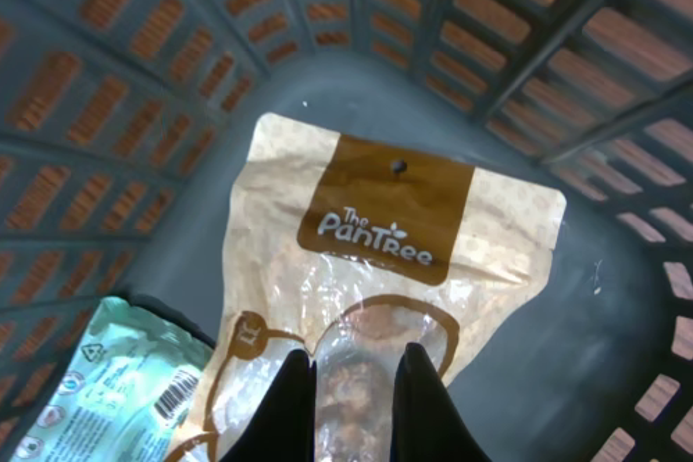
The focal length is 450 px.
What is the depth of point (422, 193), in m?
0.214
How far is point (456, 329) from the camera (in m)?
0.207
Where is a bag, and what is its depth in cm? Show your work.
Position in the image: (388, 247)
Edge pixels: (225, 288), (480, 350)
Span in pixels = √((480 − 225)² + (350 − 288)²) = 262 px
Real span ≈ 13.0 cm
Depth = focal length × real span ÷ span in pixels = 450 × 13.0 ÷ 262 = 22.3 cm
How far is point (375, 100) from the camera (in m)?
0.229
